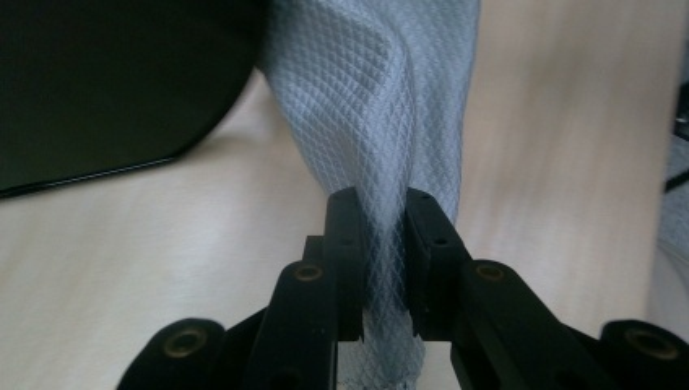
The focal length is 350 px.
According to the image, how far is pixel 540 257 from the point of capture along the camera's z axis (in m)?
0.142

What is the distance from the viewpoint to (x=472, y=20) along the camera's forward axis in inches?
3.96

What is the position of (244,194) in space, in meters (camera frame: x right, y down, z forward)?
(-0.038, 0.000, 0.134)

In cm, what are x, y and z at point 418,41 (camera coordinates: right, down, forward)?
(2.0, -4.2, 9.5)

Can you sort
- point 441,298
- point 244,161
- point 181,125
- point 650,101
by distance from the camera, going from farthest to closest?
point 650,101, point 244,161, point 181,125, point 441,298

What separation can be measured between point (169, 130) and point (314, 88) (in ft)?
0.188

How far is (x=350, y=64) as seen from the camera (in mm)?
84

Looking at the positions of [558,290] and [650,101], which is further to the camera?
[650,101]

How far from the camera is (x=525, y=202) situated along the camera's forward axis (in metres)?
0.147

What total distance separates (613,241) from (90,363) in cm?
20.3

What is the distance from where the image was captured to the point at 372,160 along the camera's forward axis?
0.082m

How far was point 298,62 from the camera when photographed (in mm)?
90

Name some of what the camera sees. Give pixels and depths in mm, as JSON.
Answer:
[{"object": "cloth", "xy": [387, 104], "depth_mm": 83}]

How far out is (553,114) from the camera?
0.520 feet

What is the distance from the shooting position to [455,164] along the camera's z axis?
0.104 metres

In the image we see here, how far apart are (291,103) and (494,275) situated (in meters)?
0.064

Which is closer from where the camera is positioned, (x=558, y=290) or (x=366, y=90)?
(x=366, y=90)
